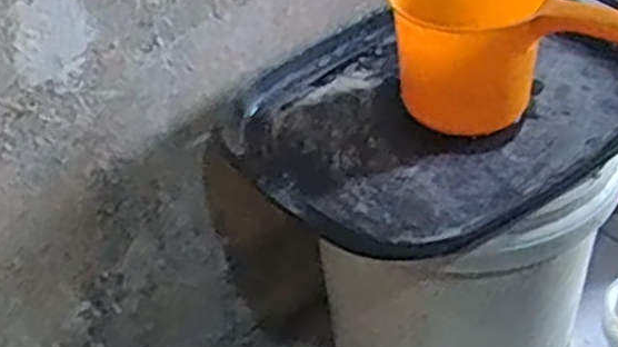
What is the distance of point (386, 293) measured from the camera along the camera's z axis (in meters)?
0.84

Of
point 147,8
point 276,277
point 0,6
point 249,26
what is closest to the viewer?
point 0,6

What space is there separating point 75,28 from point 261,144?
0.570 ft

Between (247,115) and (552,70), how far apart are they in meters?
0.30

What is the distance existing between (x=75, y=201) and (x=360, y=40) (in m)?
0.31

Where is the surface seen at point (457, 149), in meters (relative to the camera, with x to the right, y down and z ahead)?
(0.129, -0.021, 0.767)

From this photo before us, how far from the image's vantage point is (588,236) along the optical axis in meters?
0.76

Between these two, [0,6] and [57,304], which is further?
[57,304]

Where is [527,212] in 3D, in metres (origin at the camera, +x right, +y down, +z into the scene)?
(0.178, 0.032, 0.713)

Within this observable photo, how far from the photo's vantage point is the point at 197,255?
3.053 feet

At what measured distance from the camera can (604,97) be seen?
827 mm

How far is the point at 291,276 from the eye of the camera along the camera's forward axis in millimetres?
1024

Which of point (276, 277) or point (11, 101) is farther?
point (276, 277)

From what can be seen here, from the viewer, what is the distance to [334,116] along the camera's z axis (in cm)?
81.7

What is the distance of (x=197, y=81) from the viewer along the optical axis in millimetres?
815

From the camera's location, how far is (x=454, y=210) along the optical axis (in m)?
0.71

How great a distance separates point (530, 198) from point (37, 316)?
461 millimetres

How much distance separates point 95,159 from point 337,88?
0.757ft

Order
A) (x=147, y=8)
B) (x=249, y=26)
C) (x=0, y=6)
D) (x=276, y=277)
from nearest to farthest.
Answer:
(x=0, y=6), (x=147, y=8), (x=249, y=26), (x=276, y=277)

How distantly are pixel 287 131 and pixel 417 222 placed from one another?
0.16 m

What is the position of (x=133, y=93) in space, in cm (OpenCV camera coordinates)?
(-14.9, -6.8, 77.5)

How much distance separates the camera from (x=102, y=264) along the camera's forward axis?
853mm
